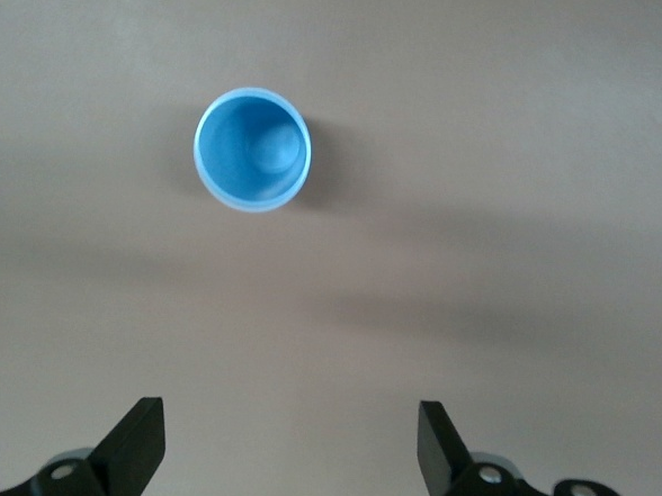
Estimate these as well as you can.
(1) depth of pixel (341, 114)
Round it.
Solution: I'd estimate 15 in.
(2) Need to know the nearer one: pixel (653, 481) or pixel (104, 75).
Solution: pixel (104, 75)
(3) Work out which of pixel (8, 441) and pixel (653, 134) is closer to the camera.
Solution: Pretty sure it's pixel (653, 134).
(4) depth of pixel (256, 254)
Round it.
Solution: 16 in.
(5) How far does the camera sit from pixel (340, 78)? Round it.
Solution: Estimated at 15 in.
